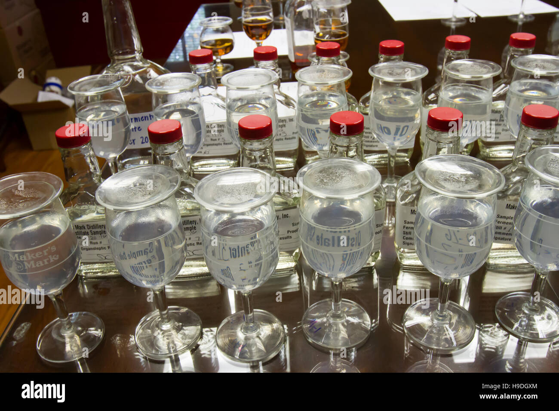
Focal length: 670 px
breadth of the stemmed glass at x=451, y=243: 6.1 centimeters
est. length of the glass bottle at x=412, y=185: 15.0 centimeters
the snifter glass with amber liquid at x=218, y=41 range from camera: 100.1 centimeters
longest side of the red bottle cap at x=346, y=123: 3.0 centimeters
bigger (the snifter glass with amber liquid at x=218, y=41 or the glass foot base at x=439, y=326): The snifter glass with amber liquid
